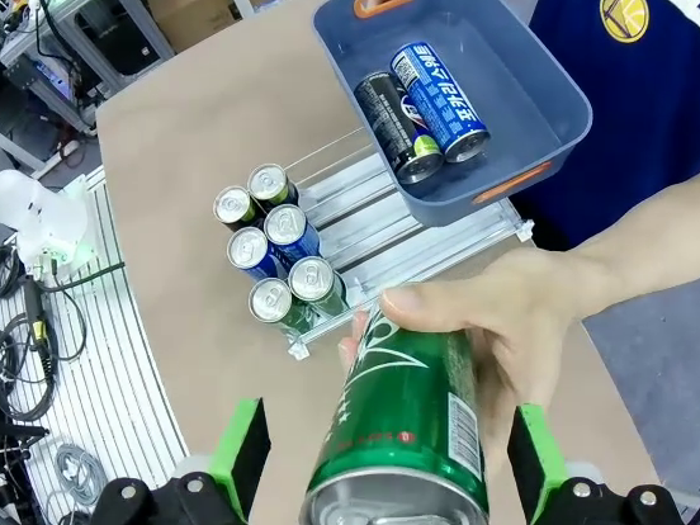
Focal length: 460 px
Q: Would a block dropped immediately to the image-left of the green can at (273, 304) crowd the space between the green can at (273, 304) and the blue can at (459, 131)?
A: No
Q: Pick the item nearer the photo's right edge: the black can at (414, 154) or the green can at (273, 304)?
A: The black can
